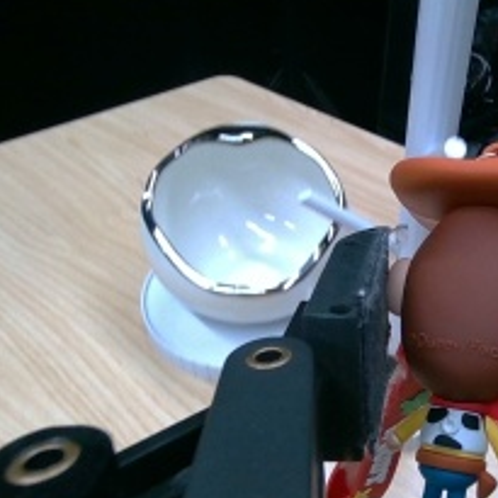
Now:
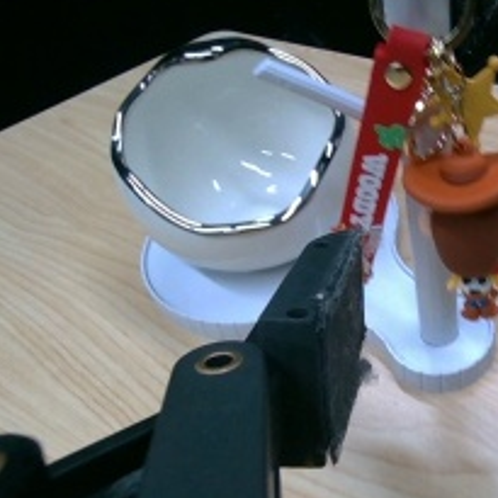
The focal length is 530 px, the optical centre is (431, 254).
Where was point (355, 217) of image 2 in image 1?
hidden
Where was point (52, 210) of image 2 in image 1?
[55, 230]
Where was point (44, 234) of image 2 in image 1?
[47, 253]
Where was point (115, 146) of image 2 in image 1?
[145, 204]
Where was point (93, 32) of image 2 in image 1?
[94, 39]
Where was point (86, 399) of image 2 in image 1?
[78, 419]
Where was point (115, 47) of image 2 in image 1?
[113, 56]
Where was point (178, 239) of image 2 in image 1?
[190, 291]
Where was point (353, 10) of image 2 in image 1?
[348, 58]
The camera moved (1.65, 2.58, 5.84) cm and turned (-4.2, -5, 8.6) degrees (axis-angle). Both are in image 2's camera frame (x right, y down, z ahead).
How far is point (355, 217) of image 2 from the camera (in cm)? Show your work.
Same point in image 1: hidden, so can't triangulate
Estimated depth ≈ 19.8 cm
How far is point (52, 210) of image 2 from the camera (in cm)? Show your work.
Same point in image 1: (55, 230)
Lens distortion: small
Without the rotation = (55, 230) rotated by (4.2, 5, -8.6) degrees = (118, 244)
Shift in x = 118 − 52 = 66 px
Pixels from centre = 118 − 431 = -313 px
Depth = (focal length × move right − pixels from centre × move ahead) ÷ shift = (530 × 1.65 − (-313) × 5.84) ÷ 66 = (874.5 − (-1827.92)) ÷ 66 = 2702.42 ÷ 66 = 40.9 cm
